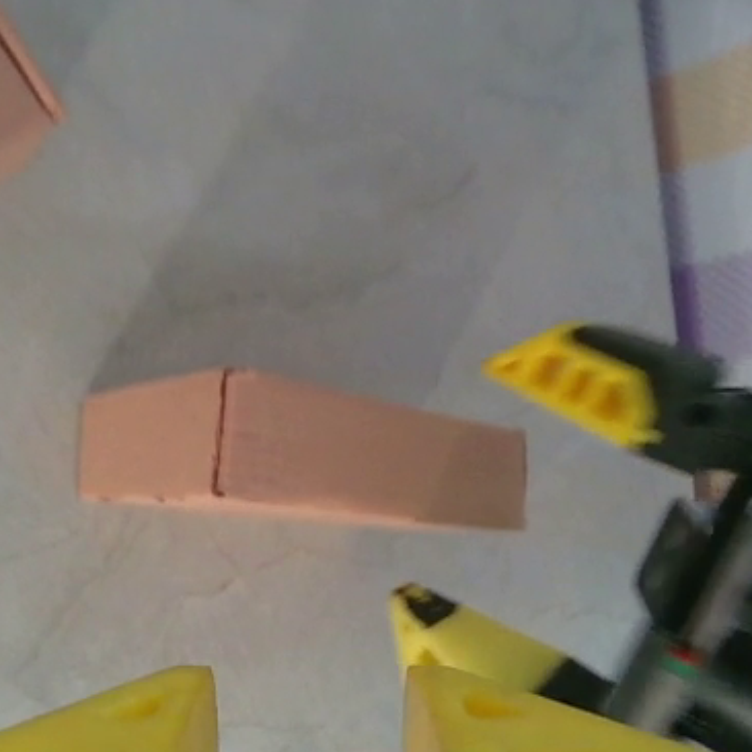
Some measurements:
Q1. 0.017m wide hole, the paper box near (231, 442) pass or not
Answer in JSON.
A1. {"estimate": false}

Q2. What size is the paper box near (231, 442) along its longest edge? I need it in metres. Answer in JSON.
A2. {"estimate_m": 0.178}

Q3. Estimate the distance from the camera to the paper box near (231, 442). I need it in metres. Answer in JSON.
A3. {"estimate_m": 0.243}

